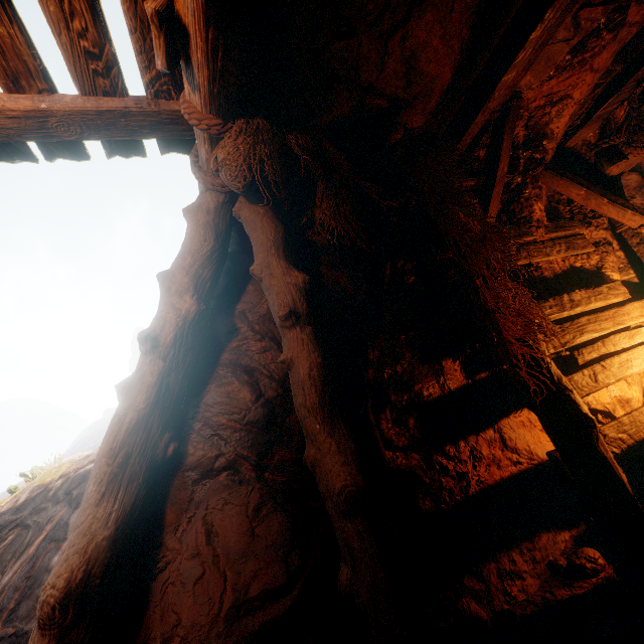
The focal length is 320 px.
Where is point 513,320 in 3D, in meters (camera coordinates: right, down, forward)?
(1.63, -0.01, 2.73)

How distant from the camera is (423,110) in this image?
331 centimetres

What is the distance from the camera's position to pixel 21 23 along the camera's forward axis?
80.3 inches

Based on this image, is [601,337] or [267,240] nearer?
[267,240]

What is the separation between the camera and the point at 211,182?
2.86 meters

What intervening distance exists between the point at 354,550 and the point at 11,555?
4.08 m

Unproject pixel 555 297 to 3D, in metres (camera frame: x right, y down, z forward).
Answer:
(2.60, -0.27, 3.57)

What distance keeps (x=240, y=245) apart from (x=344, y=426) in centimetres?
220

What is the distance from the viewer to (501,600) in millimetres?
2568

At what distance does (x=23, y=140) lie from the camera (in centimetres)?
249

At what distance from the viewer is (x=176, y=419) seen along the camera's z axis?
2326 millimetres

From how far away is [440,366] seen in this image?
3.29 metres

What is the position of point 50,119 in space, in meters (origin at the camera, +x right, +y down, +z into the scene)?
(-2.03, -1.52, 2.42)

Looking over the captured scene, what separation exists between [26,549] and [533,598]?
5072mm

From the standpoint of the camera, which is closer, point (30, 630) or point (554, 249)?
point (30, 630)

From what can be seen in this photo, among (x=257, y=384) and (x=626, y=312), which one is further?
(x=626, y=312)

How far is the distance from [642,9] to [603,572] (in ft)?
16.8

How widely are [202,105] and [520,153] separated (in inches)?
140

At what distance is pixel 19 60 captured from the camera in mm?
2172

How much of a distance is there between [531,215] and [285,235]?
3.13m

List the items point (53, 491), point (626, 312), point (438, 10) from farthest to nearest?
point (53, 491) → point (626, 312) → point (438, 10)

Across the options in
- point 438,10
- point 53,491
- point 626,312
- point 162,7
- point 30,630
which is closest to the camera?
point 162,7

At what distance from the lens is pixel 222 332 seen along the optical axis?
113 inches
